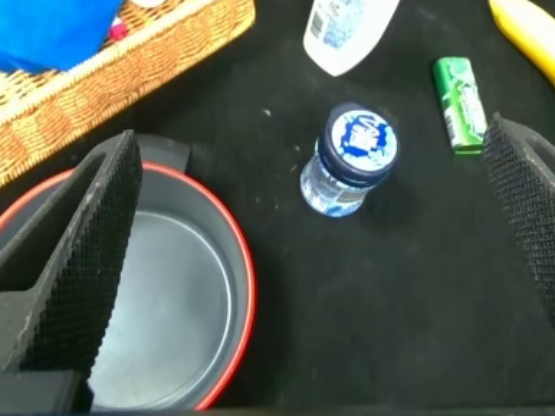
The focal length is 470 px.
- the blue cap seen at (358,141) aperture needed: 4.5 cm
